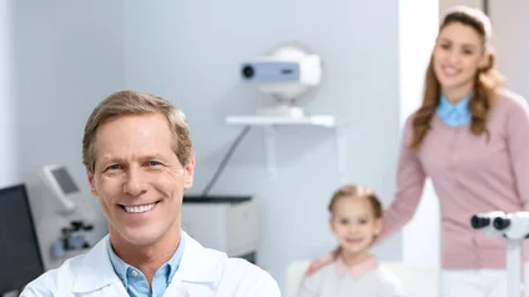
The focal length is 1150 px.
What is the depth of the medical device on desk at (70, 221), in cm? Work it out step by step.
Edges: (49, 164), (63, 260)
Actual size ≈ 30.7 cm
Apparent size = √((63 - 49)² + (260 - 164)²) = 97 px
Distance = focal length × actual size / apparent size = 1150 × 30.7 / 97 = 364.0 cm
